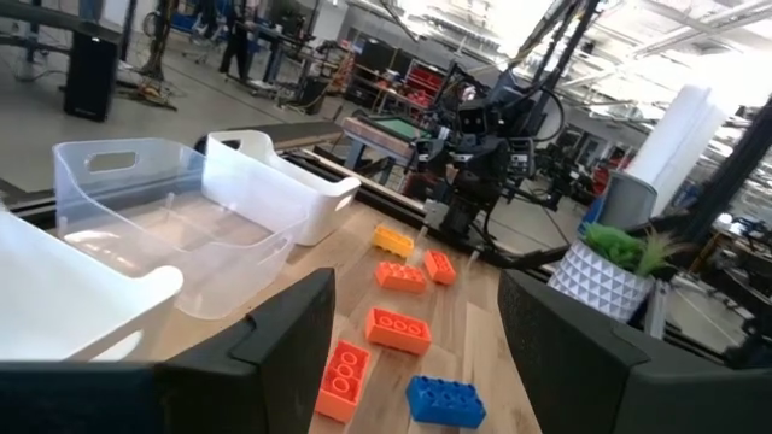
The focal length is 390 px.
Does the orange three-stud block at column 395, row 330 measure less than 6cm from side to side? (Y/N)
Y.
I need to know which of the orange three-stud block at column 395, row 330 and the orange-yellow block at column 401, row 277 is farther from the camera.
My answer is the orange-yellow block.
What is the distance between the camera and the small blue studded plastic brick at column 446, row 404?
32.2cm.
